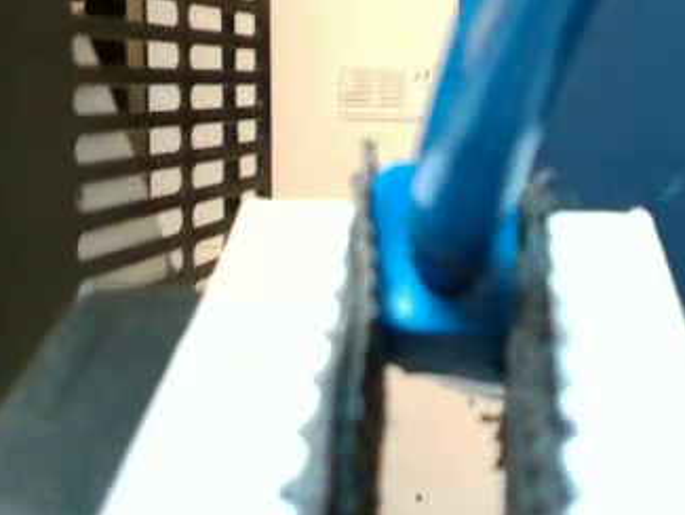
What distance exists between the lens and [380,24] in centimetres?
298.4

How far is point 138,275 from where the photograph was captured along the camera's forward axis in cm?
44.4

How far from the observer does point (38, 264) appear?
1.234 ft

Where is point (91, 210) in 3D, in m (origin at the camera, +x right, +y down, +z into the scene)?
(-0.076, -0.015, 0.406)

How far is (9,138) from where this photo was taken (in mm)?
356

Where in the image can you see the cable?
(517, 41)

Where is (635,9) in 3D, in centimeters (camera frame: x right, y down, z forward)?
(3.1, -2.6, 13.3)

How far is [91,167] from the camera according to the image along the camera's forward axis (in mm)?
404

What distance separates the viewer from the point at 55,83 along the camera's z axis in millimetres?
379

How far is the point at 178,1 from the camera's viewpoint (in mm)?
462

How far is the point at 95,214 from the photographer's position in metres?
0.409
